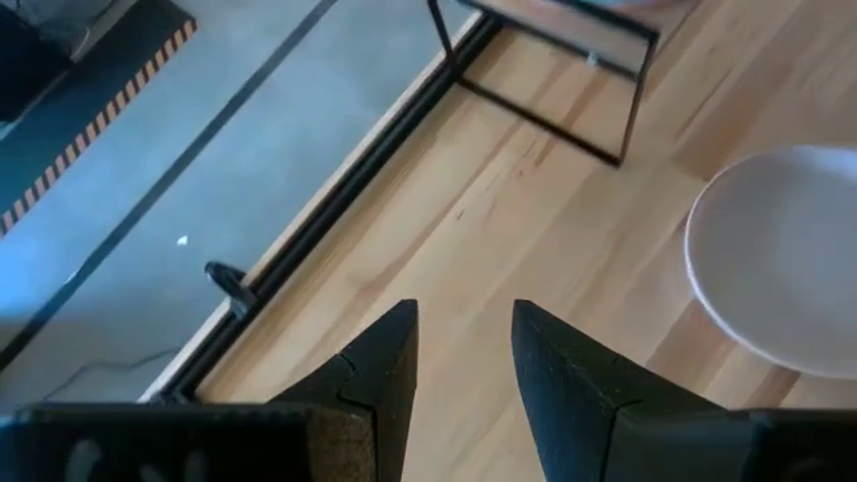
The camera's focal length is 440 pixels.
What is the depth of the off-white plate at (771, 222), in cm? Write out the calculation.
Real size ~ 17.3 cm
Edge pixels: (770, 153), (770, 359)
Size in pixels = 359 - 153 = 206 px
Distance = focal length * real size / size in pixels = 440 * 17.3 / 206 = 37.0 cm
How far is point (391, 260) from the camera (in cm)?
44.3
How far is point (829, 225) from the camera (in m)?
0.352
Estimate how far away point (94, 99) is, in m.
2.054
